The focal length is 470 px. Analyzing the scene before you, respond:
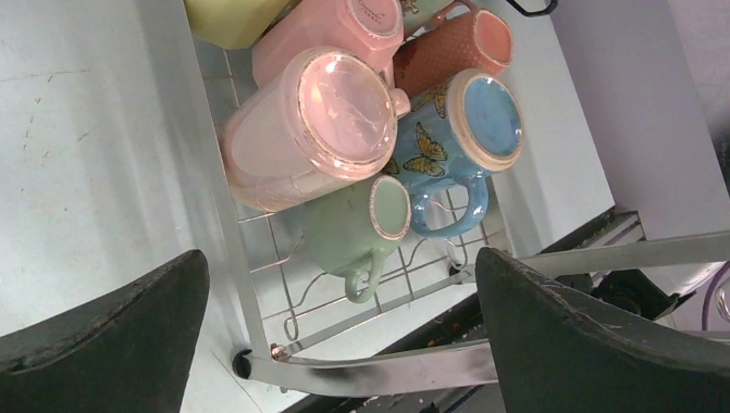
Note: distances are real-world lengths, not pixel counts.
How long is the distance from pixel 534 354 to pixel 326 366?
191 mm

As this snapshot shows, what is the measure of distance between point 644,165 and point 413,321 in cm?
53.5

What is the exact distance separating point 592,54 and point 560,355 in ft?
2.694

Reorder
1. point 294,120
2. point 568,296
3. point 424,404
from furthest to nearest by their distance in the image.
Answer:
1. point 424,404
2. point 294,120
3. point 568,296

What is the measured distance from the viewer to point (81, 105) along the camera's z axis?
0.340 meters

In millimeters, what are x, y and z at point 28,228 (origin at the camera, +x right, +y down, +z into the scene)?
(-230, 15, 307)

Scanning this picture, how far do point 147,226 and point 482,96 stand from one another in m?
0.278

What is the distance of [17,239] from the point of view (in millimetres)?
302

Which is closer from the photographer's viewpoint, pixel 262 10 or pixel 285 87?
pixel 285 87

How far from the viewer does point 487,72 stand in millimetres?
371

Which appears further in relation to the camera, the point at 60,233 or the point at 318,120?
the point at 60,233

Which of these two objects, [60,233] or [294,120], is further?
[60,233]

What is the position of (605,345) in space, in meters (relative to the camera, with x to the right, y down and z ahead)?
(0.039, 0.022, 0.077)

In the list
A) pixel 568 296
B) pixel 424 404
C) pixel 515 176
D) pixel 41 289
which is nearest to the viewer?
pixel 568 296

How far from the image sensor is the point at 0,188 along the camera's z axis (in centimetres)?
30.1

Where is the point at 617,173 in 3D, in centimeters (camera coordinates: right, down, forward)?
(43.1, -5.7, 81.6)

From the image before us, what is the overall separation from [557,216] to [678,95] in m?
0.272

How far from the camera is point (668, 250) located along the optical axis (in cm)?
35.8

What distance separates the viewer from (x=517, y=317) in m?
0.114

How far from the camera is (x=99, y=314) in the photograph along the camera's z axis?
0.089m

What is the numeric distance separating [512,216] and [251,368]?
1.312 feet

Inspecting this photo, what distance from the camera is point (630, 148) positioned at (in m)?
0.789

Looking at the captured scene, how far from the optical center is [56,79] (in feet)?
1.090
